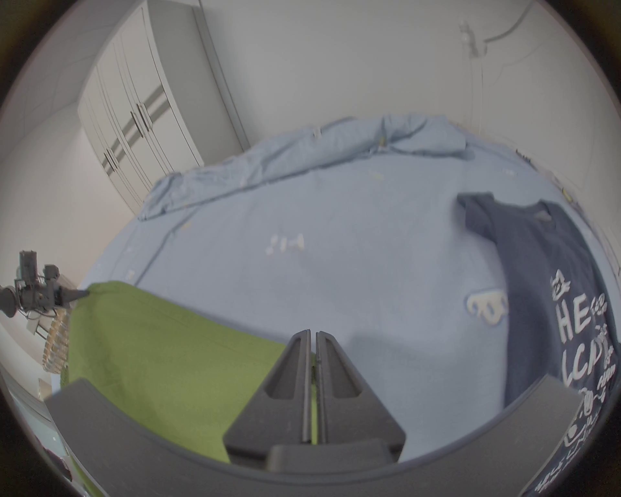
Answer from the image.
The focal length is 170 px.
- which is nearer, the surface at 462,242 or the surface at 220,379
- the surface at 220,379
- Quick one: depth of the surface at 184,278? In centimetres, please.
- Roughly 21 cm.
- Estimate depth: the surface at 343,315. In centimetres, please.
- The camera is 13 cm from the surface at 343,315.
- Tell me which of the surface at 242,209 and the surface at 287,288 sits nearer to the lens.
- The surface at 287,288.
- How far away does the surface at 291,122 sit from the point where this was shot? In centimetres, please.
- Depth: 110 cm.
